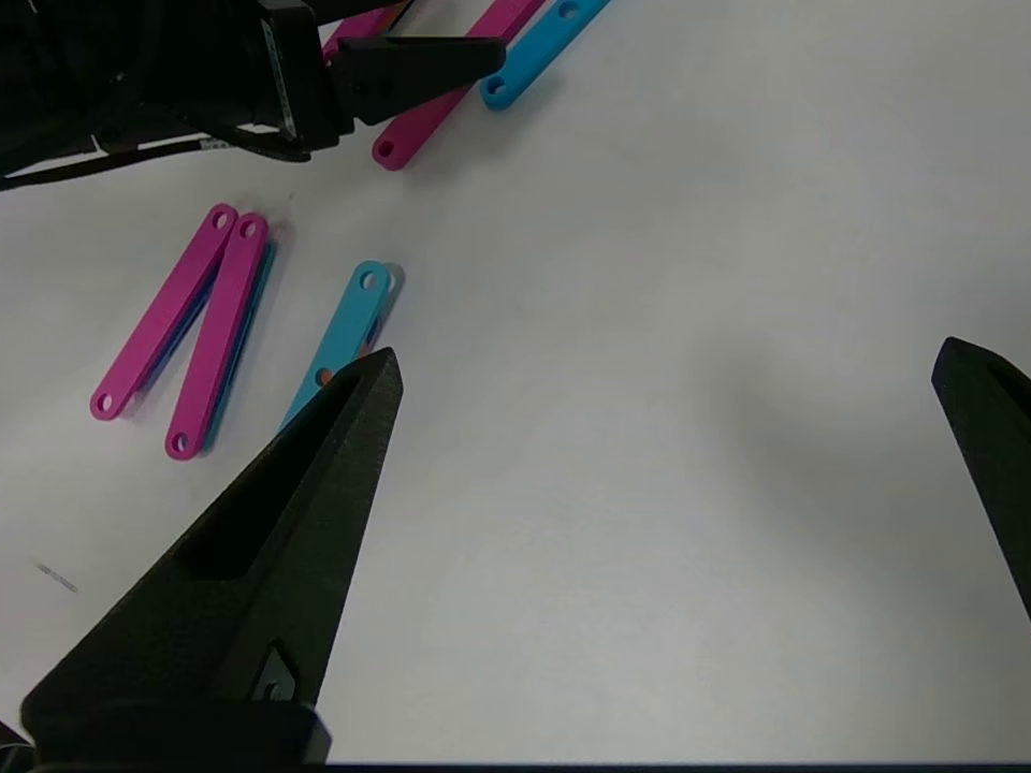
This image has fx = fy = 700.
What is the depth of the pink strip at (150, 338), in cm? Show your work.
Physical size ≈ 12.9 cm
Edge pixels: (99, 419), (233, 209)
Size in pixels = √((233 - 99)² + (419 - 209)²) = 249 px
Distance = focal length · physical size / size in pixels = 700 · 12.9 / 249 = 36.3 cm
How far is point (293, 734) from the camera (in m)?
0.062
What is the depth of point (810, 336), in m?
0.281
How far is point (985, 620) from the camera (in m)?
0.243
